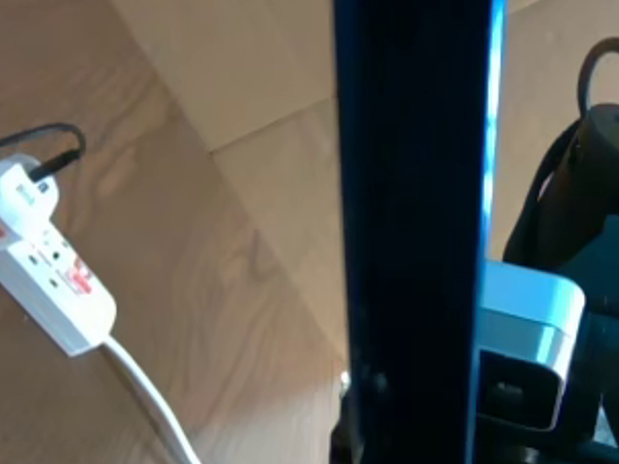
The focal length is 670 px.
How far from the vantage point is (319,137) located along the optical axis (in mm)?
900

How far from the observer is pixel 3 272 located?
51.0 cm

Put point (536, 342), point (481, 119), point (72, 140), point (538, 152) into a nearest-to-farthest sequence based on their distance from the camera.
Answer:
point (481, 119) < point (536, 342) < point (72, 140) < point (538, 152)

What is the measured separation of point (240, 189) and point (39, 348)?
1.541 feet

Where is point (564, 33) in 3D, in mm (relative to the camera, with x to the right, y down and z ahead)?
(306, -239, 773)

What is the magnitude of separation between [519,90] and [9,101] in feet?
1.830

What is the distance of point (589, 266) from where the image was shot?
0.652ft

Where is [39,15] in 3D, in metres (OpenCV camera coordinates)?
(-0.261, -0.212, 0.715)

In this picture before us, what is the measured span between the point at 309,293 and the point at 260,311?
157 millimetres

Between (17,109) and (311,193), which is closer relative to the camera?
(17,109)

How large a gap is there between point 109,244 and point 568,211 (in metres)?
0.514

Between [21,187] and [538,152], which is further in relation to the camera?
[538,152]

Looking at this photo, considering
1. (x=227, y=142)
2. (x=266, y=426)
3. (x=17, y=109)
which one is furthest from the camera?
(x=227, y=142)

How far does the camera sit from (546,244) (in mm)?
225

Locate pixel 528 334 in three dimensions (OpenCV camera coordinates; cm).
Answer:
(4.7, 2.2, 13.7)

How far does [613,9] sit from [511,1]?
121 mm

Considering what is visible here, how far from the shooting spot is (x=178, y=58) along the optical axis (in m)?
0.882

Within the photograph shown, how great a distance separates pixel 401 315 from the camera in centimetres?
5.4

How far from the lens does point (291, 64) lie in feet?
2.820

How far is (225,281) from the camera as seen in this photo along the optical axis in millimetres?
826

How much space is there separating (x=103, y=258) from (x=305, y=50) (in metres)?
0.374

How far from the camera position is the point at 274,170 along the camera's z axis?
93.4 centimetres

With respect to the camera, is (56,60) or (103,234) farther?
(56,60)
